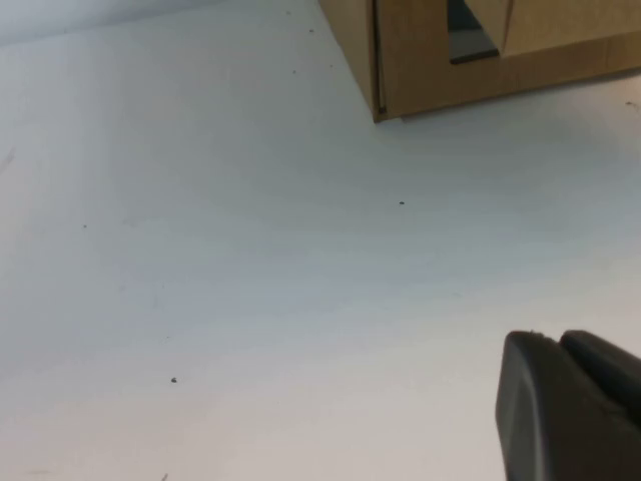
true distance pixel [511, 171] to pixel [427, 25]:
0.110 m.
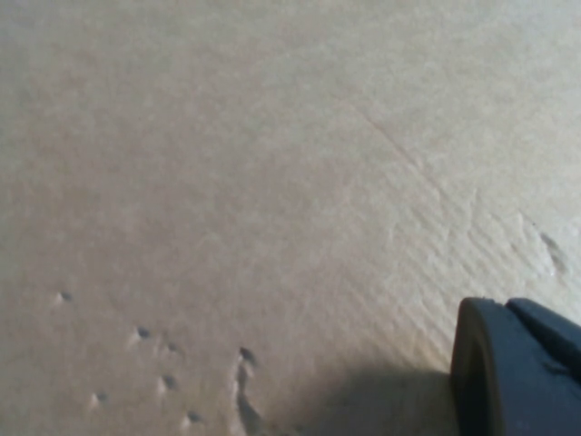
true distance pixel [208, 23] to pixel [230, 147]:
0.055 m.
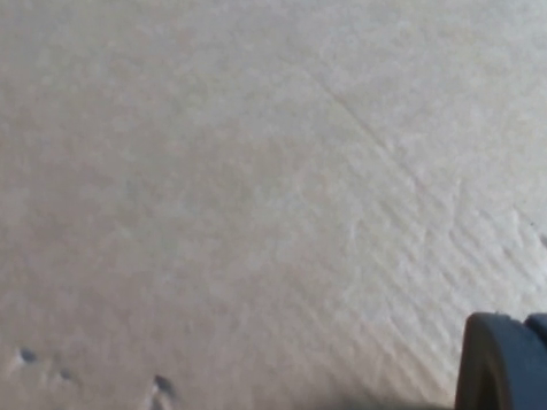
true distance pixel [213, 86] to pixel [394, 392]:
0.080 m.
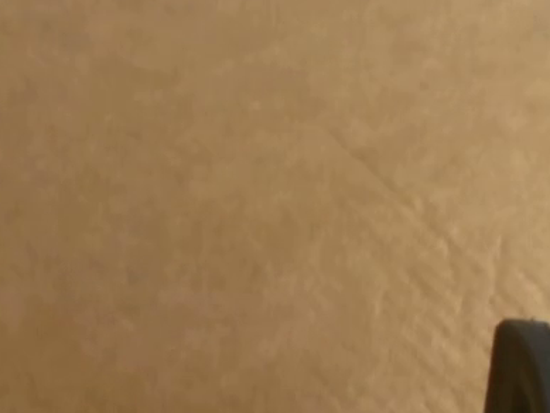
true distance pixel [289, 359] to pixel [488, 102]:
0.095 m.
